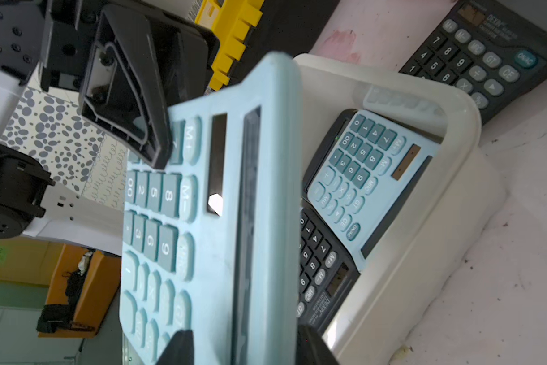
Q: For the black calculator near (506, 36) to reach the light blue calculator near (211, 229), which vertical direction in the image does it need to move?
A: Down
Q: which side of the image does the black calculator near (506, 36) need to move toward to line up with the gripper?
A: Left
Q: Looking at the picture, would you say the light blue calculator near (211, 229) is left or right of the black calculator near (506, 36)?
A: Left
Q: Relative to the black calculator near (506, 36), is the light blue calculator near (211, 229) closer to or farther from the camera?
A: Closer
